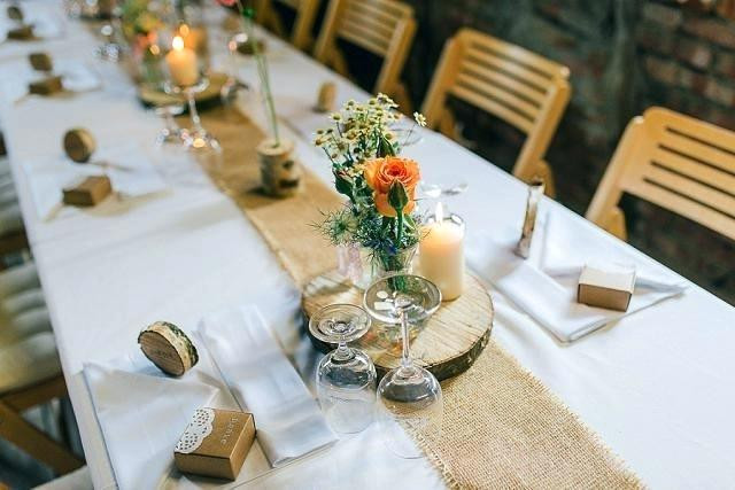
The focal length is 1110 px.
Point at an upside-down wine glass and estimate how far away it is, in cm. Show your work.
Position in the image: (407, 380)
Edges: (402, 274), (411, 456)
Apparent span = sqrt((411 - 402)^2 + (456 - 274)^2) = 182 px
Actual span: about 21.5 cm
Depth = focal length * actual span / apparent span = 1110 * 21.5 / 182 = 131.1 cm
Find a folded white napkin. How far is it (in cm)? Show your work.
Position in the image: (561, 275)
Edges: (469, 255), (680, 292)
Apparent span = sqrt((680 - 469)^2 + (292 - 255)^2) = 214 px
Actual span: about 30.4 cm
Depth = focal length * actual span / apparent span = 1110 * 30.4 / 214 = 157.7 cm
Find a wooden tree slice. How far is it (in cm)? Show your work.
Position in the image: (428, 337)
Edges: (304, 310), (488, 337)
Apparent span = sqrt((488 - 304)^2 + (337 - 310)^2) = 186 px
Actual span: about 23.8 cm
Depth = focal length * actual span / apparent span = 1110 * 23.8 / 186 = 142.0 cm
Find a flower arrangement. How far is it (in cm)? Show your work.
Position in the image: (372, 184)
Edges: (358, 103), (386, 271)
Apparent span = sqrt((386 - 358)^2 + (271 - 103)^2) = 170 px
Actual span: about 20.9 cm
Depth = focal length * actual span / apparent span = 1110 * 20.9 / 170 = 136.5 cm
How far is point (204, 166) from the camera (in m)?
1.992
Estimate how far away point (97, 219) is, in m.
1.816
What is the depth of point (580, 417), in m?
1.331
